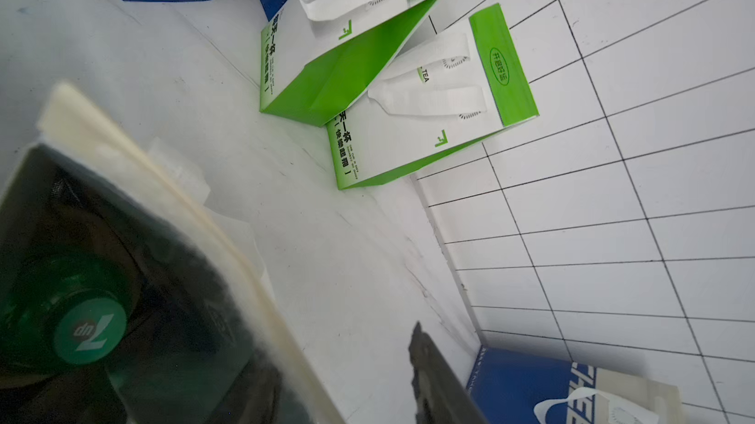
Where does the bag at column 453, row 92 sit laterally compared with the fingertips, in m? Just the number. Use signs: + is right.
+0.109

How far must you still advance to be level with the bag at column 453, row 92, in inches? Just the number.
10.6

